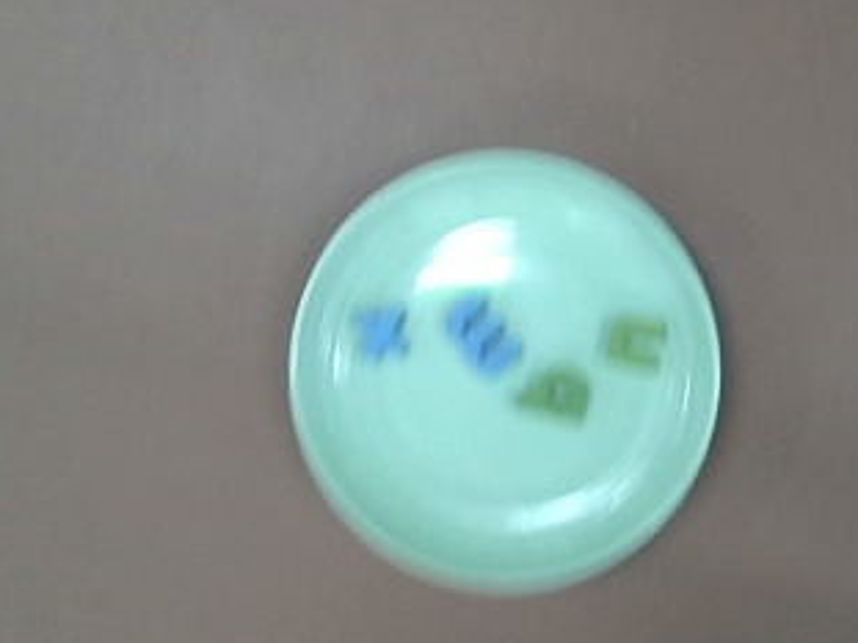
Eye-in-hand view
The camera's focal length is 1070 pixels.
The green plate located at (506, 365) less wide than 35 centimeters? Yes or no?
Yes
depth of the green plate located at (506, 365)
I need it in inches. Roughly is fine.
The camera is 20 inches from the green plate located at (506, 365).
